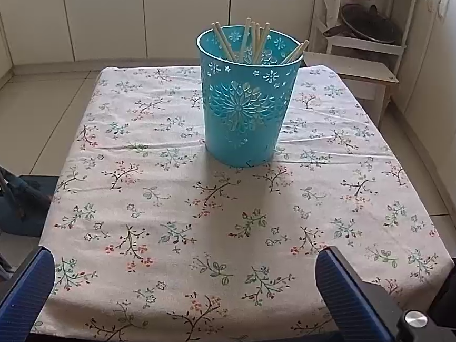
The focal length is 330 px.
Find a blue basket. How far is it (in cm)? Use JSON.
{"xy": [246, 100], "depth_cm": 36.0}
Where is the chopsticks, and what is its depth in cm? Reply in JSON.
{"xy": [257, 43], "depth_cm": 41.9}
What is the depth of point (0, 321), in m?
0.071
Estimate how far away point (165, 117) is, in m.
0.527
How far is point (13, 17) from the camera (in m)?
1.330
